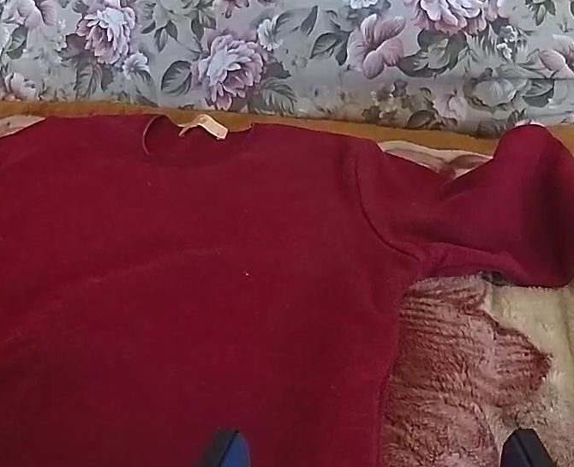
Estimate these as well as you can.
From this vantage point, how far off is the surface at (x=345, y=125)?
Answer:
54.0 centimetres
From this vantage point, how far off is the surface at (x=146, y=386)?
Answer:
24.1 centimetres
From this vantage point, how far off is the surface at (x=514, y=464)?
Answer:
9.6 centimetres
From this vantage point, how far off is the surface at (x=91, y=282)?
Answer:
29.1 centimetres
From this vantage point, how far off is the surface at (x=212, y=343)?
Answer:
26.4 centimetres
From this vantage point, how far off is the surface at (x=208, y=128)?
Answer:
48.3 centimetres
